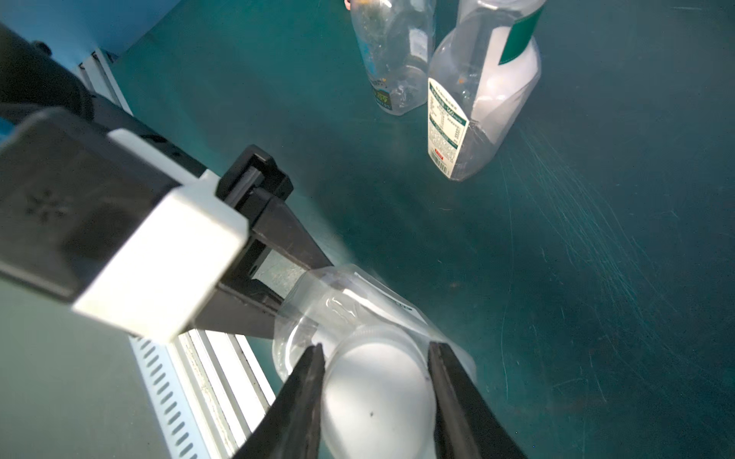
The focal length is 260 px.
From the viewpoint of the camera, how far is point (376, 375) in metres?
0.083

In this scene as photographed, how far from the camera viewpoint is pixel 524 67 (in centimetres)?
15.8

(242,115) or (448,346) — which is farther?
(242,115)

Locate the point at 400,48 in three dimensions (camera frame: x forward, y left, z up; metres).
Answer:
(0.229, -0.029, 0.138)

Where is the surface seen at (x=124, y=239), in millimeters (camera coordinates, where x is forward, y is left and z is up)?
(58, 55, -5)

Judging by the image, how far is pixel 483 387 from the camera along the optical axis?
238 millimetres

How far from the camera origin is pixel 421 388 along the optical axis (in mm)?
81

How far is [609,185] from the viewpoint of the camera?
25.6 cm

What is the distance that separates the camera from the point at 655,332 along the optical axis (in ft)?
0.733

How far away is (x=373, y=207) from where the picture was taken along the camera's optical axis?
29.7 centimetres

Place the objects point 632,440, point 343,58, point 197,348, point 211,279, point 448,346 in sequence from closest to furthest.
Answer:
point 211,279 < point 448,346 < point 632,440 < point 197,348 < point 343,58

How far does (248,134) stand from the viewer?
354 mm

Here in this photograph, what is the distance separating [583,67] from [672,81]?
0.270 feet

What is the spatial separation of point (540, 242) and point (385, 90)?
0.215 metres

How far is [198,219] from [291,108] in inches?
12.72

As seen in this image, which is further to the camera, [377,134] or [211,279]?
[377,134]

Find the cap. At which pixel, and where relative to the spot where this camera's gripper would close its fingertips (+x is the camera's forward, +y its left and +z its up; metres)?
(378,402), offset (-0.014, -0.003, -0.004)
